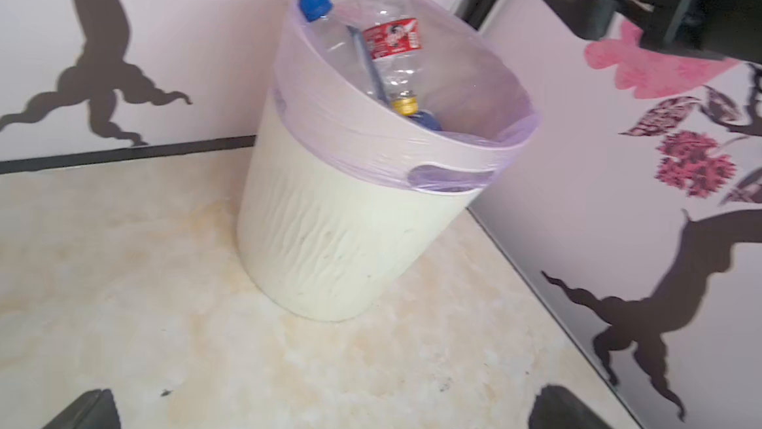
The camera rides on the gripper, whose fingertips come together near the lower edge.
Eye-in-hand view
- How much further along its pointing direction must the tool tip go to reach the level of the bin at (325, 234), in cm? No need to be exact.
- 30 centimetres
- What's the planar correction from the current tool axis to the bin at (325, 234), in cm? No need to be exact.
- right by 1 centimetre; down by 17 centimetres
